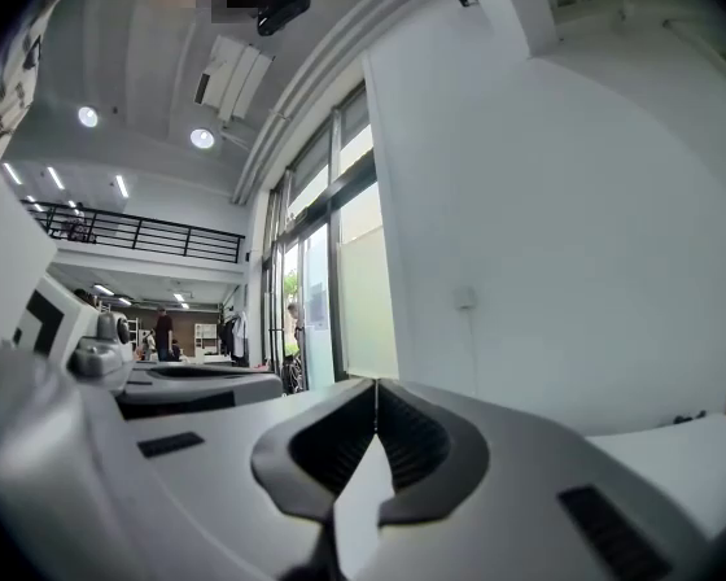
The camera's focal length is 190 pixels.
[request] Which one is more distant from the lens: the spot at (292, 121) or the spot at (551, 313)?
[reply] Looks like the spot at (292, 121).
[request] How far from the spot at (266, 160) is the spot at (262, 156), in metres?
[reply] 0.18 metres or so.
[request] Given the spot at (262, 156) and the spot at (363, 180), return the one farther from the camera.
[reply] The farther one is the spot at (262, 156).
